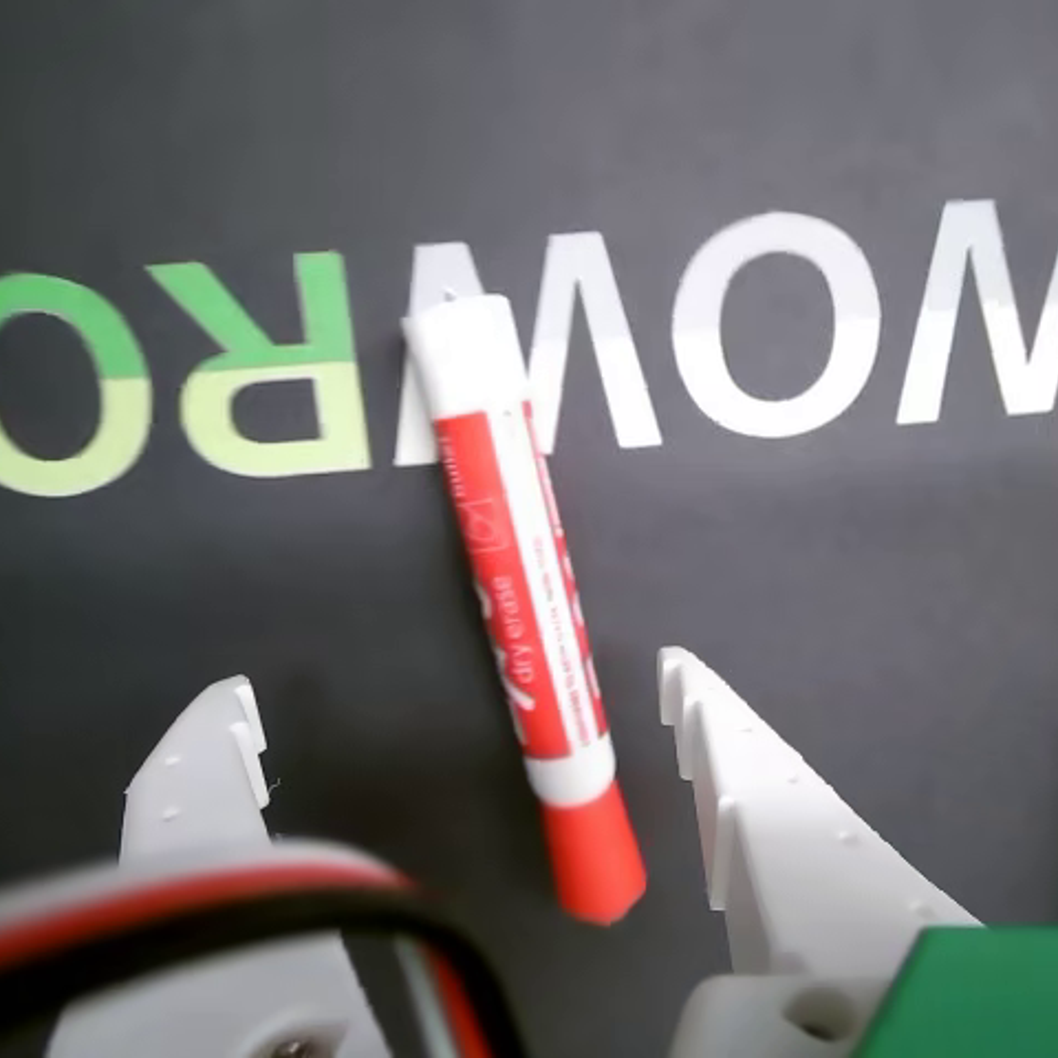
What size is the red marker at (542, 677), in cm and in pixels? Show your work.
True size ≈ 12.6 cm
Endpoints: (451, 297), (601, 921)
Apparent size = √((601 − 451)² + (921 − 297)²) = 642 px
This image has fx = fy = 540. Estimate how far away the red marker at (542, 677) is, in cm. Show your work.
Depth = focal length × true size ÷ apparent size = 540 × 12.6 ÷ 642 = 10.6 cm
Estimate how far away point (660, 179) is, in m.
0.10
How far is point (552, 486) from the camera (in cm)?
11.2
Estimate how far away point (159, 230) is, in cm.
10.3
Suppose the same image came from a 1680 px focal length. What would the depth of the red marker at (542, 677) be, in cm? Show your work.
Depth = focal length × true size ÷ apparent size = 1680 × 12.6 ÷ 642 = 33.0 cm
